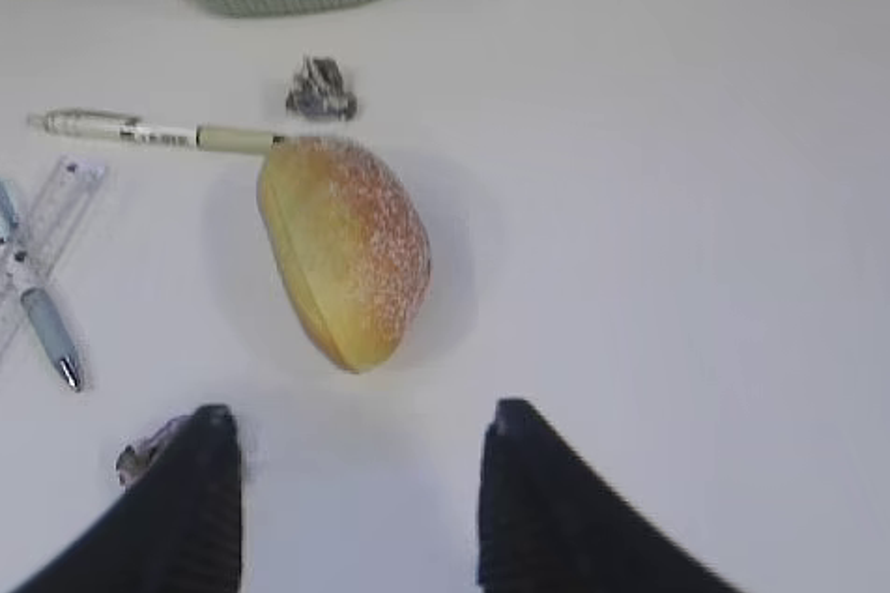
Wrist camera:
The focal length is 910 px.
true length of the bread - 9.7 centimetres
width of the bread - 5.9 centimetres
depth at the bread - 35.4 centimetres
